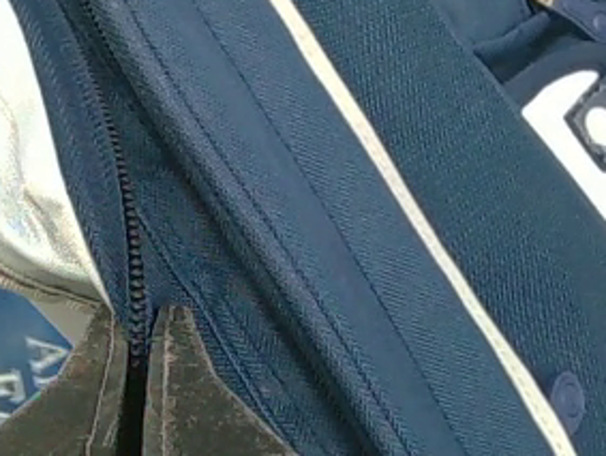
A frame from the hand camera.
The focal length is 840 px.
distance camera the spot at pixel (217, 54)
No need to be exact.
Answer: approximately 17 cm
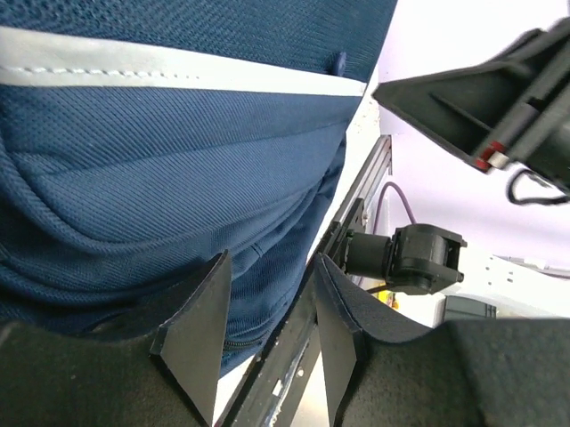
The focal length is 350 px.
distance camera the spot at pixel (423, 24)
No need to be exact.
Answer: approximately 55 cm
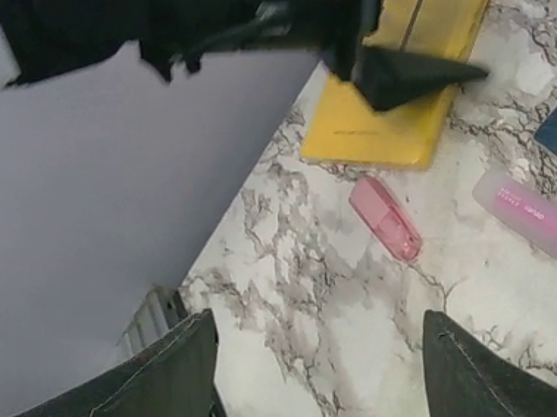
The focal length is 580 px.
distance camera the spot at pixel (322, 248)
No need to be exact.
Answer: approximately 46 cm
